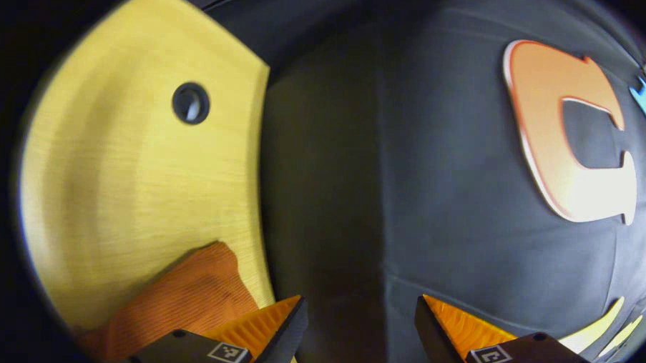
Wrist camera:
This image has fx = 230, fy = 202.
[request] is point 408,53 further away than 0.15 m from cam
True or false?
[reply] true
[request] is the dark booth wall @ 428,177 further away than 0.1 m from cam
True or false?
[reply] true
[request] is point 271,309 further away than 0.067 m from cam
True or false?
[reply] true
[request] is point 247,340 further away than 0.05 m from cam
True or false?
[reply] true
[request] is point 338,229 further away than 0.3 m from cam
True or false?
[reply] false
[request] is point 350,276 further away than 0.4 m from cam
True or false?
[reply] false
